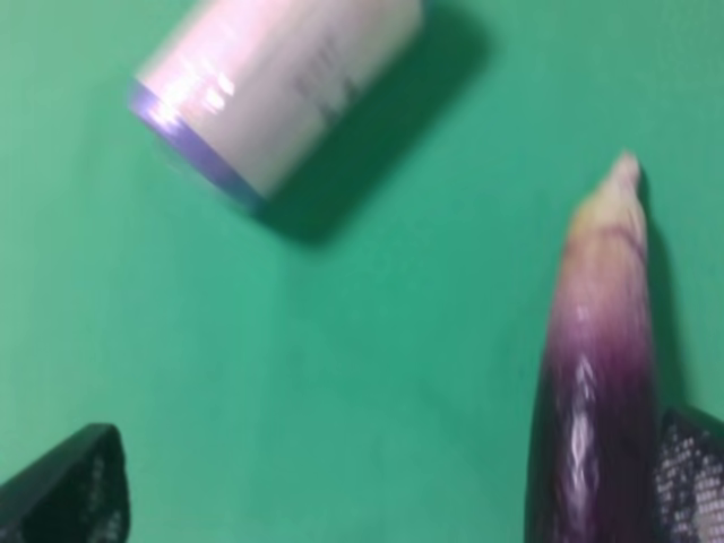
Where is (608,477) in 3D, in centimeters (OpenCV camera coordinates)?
(7.0, 5.8, 19.9)

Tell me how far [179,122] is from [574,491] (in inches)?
6.75

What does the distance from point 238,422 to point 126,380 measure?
0.052 metres

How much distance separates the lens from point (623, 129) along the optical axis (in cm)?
26.3

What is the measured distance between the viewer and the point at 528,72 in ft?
0.907

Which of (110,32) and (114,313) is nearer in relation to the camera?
(114,313)

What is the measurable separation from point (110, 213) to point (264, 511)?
0.143m

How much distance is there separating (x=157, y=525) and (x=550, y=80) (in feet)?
0.751

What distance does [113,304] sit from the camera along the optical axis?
290mm

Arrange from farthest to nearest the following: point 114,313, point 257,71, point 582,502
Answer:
point 114,313, point 257,71, point 582,502

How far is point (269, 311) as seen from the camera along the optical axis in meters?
0.275

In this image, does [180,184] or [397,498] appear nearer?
[397,498]

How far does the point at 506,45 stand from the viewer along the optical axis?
281 mm

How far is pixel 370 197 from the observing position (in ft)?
0.912

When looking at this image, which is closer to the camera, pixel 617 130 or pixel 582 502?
pixel 582 502

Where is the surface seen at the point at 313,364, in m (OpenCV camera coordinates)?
(-0.020, 0.035, 0.266)

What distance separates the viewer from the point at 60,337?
0.957ft

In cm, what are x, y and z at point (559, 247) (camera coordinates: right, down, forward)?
(7.2, -1.0, 25.7)

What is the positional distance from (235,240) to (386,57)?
95mm

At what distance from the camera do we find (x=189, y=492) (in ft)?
0.867

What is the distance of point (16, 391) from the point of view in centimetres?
29.0

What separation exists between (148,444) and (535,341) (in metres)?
0.154

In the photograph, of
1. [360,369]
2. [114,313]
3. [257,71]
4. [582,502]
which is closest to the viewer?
[582,502]
